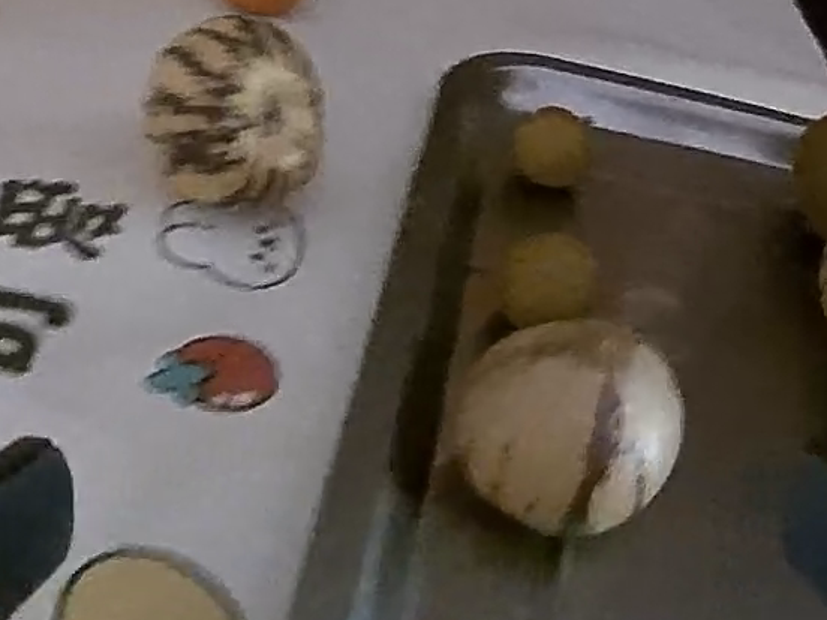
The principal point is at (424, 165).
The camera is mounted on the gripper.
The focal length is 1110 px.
Prompt: Report x, y, z in centimetres for the striped melon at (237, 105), relative to the camera, with axes x right, y down, z forward.
Response: (-4.9, -1.9, 28.7)

